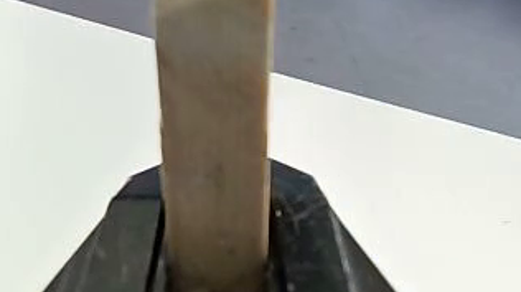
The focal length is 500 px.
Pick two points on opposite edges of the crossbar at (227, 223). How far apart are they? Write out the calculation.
Actual size ≈ 1.3 cm
Edges: (165, 223), (267, 223)
Size in pixels = 267 − 165 = 102 px
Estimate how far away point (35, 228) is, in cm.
25.4
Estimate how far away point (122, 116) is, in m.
0.339
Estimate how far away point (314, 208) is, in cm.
7.6
